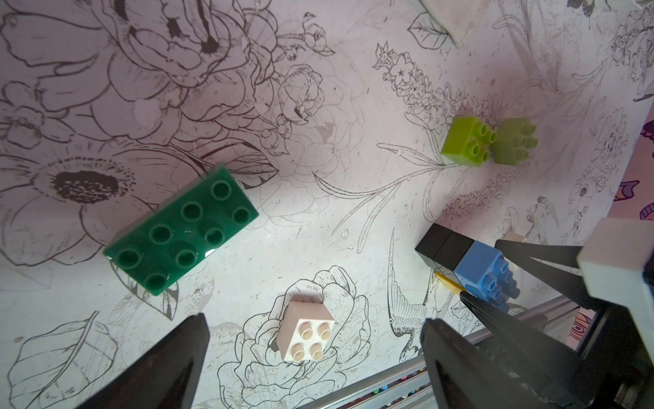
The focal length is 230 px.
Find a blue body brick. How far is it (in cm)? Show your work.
Location: (482, 271)
Endpoints: (476, 296), (503, 258)
Span in pixels = sqrt((503 - 476)^2 + (296 - 258)^2) = 47 px
Physical span ≈ 3.5 cm
Distance = focal length * physical span / span in pixels = 230 * 3.5 / 47 = 17.1 cm
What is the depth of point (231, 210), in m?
0.118
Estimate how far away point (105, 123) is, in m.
0.105
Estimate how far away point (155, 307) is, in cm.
13.3
